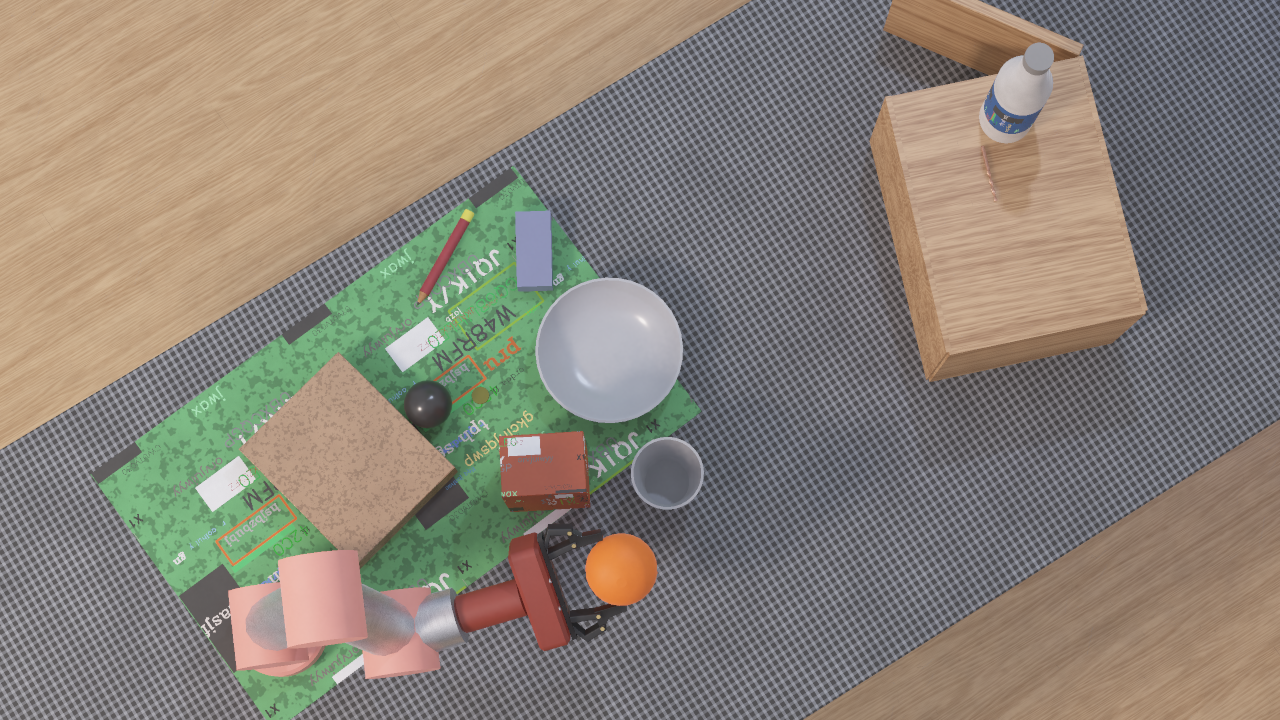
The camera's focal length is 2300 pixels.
In terms of depth, which comes first from the camera: the coin at (480,395) or the point at (284,258)?
Answer:
the coin at (480,395)
From this vantage point, how far off is the block at (534,251)?
Answer:
2.73m
How far are the coin at (480,395) and the block at (534,251) from each other?
Answer:
0.18m
distance camera the point at (298,499)
Answer:
2.67m
How far does the box at (544,471) lie from the point of view of this shot?
Answer:
2.55m
How far is the point at (1224,307) from the box at (544,471)?
Answer:
0.85m
